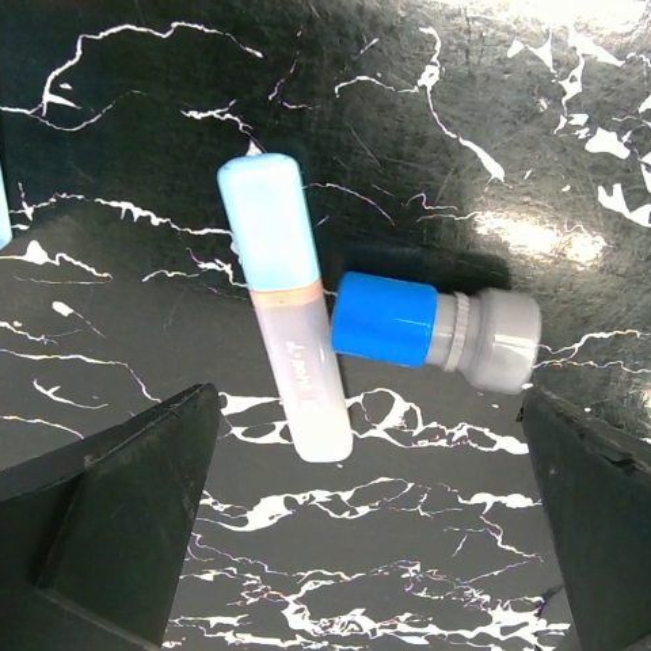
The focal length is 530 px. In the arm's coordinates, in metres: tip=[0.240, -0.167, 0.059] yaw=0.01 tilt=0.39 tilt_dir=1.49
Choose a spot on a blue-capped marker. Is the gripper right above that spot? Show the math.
Blue-capped marker: at (396, 322)
Spot straight below the gripper: (370, 356)
Offset right in the image ≈ 0.008 m
Offset up in the image ≈ 0.013 m
Image right, in the arm's axes = (cos(yaw), sin(yaw)) = (cos(0.01), sin(0.01)) = (1.000, 0.010)
Image up, in the arm's axes = (-sin(yaw), cos(yaw)) = (-0.010, 1.000)
Move = offset right × image right + offset up × image up = 0.008 × (1.000, 0.010) + 0.013 × (-0.010, 1.000) = (0.008, 0.013) m
New position = tip + move = (0.240, -0.167) + (0.008, 0.013) = (0.248, -0.154) m
Distance to move = √(0.008² + 0.013²) = 0.015 m
Lined up (within 0.02 m)? 0.015 < 0.02, so yes
